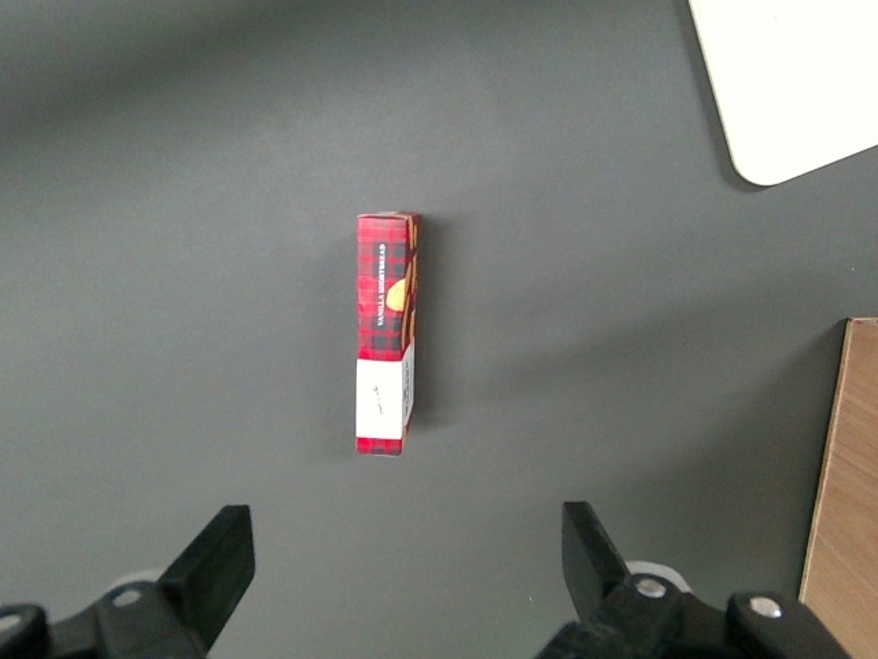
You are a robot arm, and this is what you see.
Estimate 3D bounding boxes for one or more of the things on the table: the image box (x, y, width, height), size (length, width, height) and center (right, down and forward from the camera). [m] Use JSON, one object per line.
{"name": "red plaid box", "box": [357, 213, 63, 241], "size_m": [0.208, 0.049, 0.096], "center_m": [-0.044, -0.001, 0.495]}

